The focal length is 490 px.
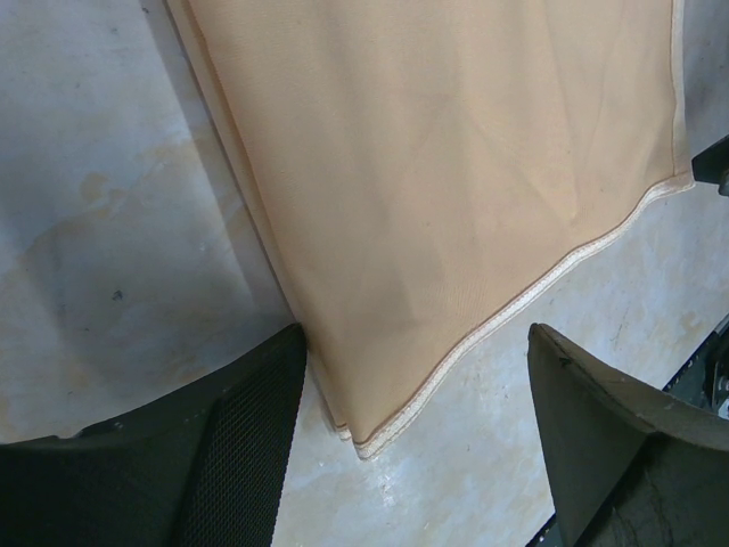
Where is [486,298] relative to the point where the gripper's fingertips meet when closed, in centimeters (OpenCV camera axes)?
(3.4, -0.9, 4.8)

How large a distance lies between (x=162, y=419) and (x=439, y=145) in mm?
121

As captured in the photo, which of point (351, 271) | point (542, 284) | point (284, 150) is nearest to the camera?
point (284, 150)

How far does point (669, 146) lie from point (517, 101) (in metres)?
0.129

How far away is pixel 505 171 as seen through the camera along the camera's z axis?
0.613ft

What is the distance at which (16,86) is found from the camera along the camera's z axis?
0.342ft

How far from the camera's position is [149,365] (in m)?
0.133

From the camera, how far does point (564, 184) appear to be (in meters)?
0.211

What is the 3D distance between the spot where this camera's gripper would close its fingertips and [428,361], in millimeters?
38

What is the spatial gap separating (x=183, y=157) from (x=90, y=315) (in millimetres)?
43

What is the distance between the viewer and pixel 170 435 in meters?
0.073

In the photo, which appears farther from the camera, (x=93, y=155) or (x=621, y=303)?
(x=621, y=303)

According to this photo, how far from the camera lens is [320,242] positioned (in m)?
0.145

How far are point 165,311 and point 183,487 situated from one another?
65 mm

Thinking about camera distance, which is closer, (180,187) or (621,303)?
(180,187)

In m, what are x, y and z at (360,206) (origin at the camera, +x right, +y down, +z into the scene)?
(-0.001, -0.020, 0.151)

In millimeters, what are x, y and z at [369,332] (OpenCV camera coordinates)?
(2, 19, 162)

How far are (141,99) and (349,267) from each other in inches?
2.73

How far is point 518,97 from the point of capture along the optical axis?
18.2 centimetres

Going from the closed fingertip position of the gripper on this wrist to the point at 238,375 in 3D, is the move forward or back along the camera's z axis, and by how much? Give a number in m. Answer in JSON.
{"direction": "back", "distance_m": 0.044}

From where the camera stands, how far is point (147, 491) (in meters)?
0.065

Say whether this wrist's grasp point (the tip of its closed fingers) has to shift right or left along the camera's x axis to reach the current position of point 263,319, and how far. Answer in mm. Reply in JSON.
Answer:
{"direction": "left", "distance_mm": 45}

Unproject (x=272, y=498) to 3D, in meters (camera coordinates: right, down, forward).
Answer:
(-0.021, 0.053, 0.118)

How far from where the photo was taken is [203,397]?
92mm

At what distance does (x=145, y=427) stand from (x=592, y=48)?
0.218m

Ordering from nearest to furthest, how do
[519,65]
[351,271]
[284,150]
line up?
1. [284,150]
2. [351,271]
3. [519,65]
